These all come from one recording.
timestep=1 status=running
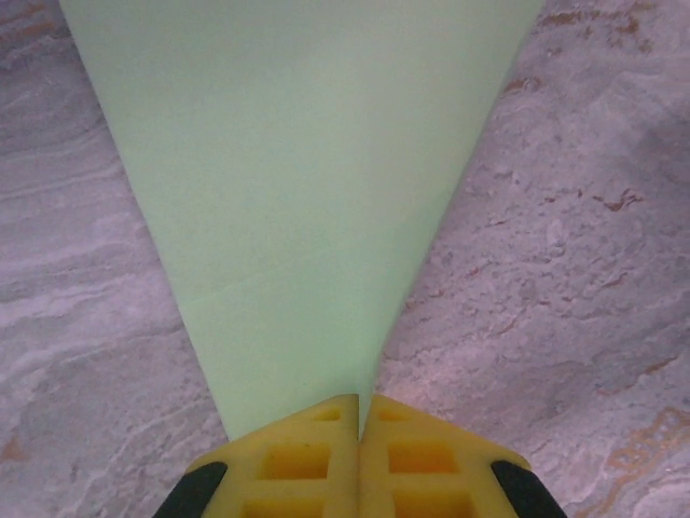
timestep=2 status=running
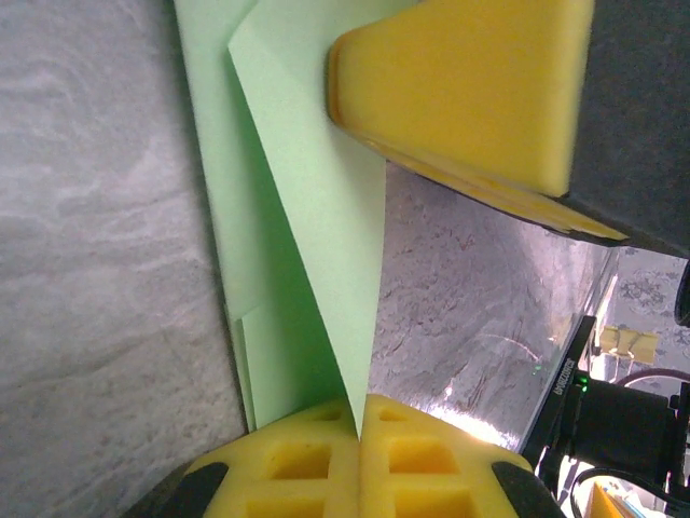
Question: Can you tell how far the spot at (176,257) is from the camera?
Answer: I'd estimate 6.2 cm.

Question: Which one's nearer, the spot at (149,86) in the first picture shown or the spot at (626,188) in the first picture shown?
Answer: It's the spot at (149,86) in the first picture shown.

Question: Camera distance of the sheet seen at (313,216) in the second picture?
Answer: Looks like 7.6 cm.

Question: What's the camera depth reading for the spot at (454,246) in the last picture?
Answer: Maybe 13.8 cm.

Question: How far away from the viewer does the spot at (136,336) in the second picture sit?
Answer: Estimated at 5.8 cm.

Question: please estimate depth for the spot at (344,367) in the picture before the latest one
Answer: Maybe 9.4 cm.

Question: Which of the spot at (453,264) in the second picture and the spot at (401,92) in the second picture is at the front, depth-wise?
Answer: The spot at (401,92) in the second picture is nearer the lens.

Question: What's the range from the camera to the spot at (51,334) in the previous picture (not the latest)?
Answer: That's 8.1 cm.

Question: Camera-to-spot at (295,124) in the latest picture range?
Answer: Close to 7.0 cm.

